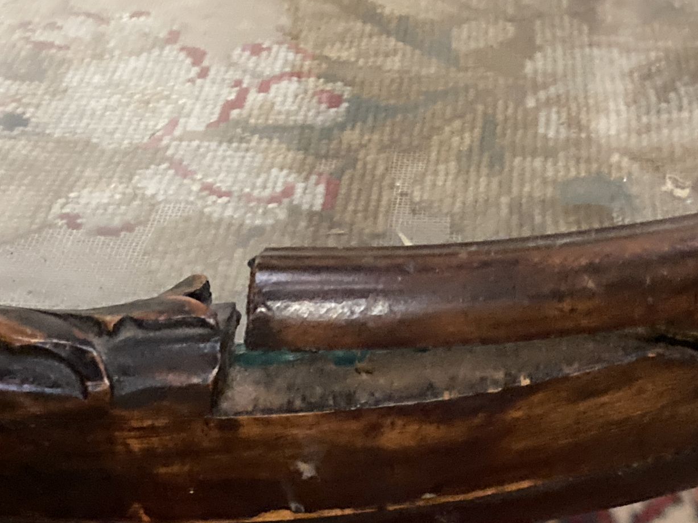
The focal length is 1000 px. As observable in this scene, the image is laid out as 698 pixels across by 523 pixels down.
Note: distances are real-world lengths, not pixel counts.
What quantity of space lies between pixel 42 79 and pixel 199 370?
252 millimetres

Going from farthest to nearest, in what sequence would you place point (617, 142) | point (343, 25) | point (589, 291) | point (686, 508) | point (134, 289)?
point (686, 508) → point (343, 25) → point (617, 142) → point (134, 289) → point (589, 291)

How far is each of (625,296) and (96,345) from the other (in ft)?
0.49

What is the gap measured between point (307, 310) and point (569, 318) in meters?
0.07

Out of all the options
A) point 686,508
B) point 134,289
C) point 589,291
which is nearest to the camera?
point 589,291

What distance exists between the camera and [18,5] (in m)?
0.54

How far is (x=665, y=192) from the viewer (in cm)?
39

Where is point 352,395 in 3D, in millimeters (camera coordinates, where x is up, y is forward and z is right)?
(-39, 292, 1)

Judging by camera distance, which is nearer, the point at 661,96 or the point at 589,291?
the point at 589,291

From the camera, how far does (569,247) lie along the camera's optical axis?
0.28m

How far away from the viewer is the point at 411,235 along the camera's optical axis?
0.37 m

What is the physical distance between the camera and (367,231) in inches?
14.9

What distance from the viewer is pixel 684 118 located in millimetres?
434

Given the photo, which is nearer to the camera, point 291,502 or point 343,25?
point 291,502

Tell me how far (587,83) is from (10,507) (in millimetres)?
305

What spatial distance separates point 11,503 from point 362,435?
0.36ft

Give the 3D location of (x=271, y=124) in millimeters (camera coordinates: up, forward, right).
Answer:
(60, 449, -34)

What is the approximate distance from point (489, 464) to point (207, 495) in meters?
0.09

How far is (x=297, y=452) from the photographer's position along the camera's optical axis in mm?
298

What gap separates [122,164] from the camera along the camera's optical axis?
43 centimetres

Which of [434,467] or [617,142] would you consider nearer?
[434,467]

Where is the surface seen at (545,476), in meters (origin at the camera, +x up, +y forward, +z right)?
(-0.07, 0.32, 0.06)

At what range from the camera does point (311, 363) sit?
30 centimetres
